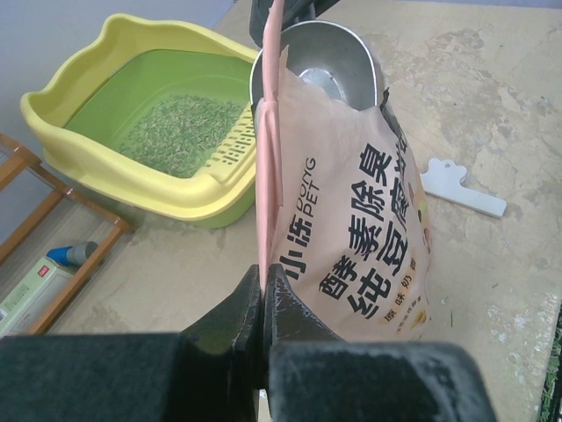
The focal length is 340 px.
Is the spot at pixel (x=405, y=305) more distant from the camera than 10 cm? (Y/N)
Y.
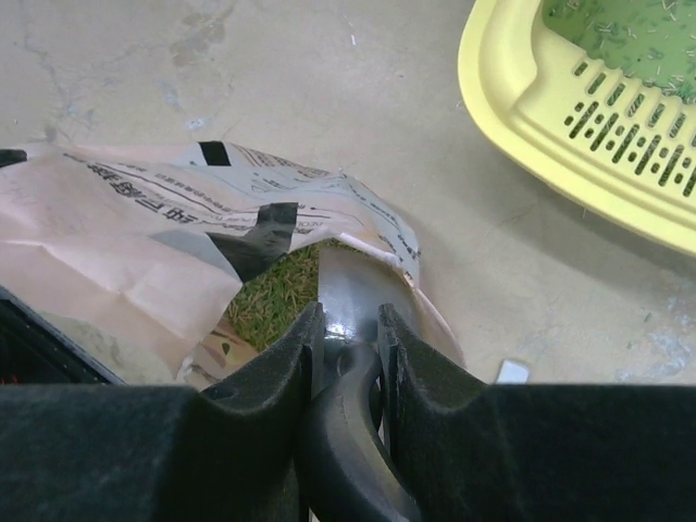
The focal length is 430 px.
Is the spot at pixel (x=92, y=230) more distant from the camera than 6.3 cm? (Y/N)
Y.
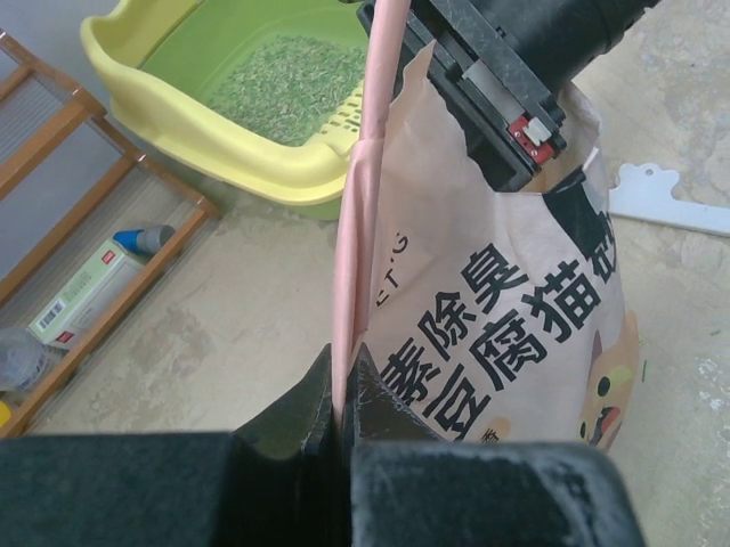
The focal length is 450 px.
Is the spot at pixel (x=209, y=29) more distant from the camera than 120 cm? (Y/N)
N.
